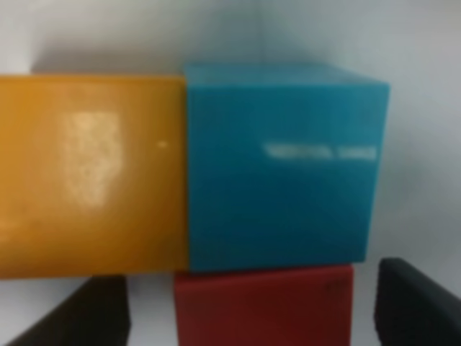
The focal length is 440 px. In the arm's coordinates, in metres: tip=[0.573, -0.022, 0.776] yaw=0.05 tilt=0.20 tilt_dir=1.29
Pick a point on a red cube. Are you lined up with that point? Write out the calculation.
Red cube: at (262, 306)
Going straight down, the gripper lands at: (241, 282)
Offset right in the image ≈ 0.003 m
Offset up in the image ≈ 0.003 m
Image right, in the arm's axes = (cos(yaw), sin(yaw)) = (cos(0.05), sin(0.05)) = (0.999, 0.050)
Image up, in the arm's axes = (-sin(yaw), cos(yaw)) = (-0.050, 0.999)
Move = offset right × image right + offset up × image up = 0.003 × (0.999, 0.050) + 0.003 × (-0.050, 0.999) = (0.003, 0.003) m
Goal = tip + move = (0.573, -0.022) + (0.003, 0.003) = (0.576, -0.019) m
Length of the move = √(0.003² + 0.003²) = 0.004 m
Lined up (within 0.02 m)? 0.004 < 0.02, so yes
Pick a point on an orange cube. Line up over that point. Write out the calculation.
Orange cube: at (86, 173)
Going straight down, the gripper lands at: (241, 282)
Offset right in the image ≈ -0.034 m
Offset up in the image ≈ 0.035 m
Image right, in the arm's axes = (cos(yaw), sin(yaw)) = (cos(0.05), sin(0.05)) = (0.999, 0.050)
Image up, in the arm's axes = (-sin(yaw), cos(yaw)) = (-0.050, 0.999)
Move = offset right × image right + offset up × image up = -0.034 × (0.999, 0.050) + 0.035 × (-0.050, 0.999) = (-0.036, 0.033) m
Goal = tip + move = (0.573, -0.022) + (-0.036, 0.033) = (0.537, 0.011) m
Length of the move = √((-0.036)² + 0.033²) = 0.049 m
Lined up to begin with (within 0.02 m)? 0.049 ≥ 0.02, so no
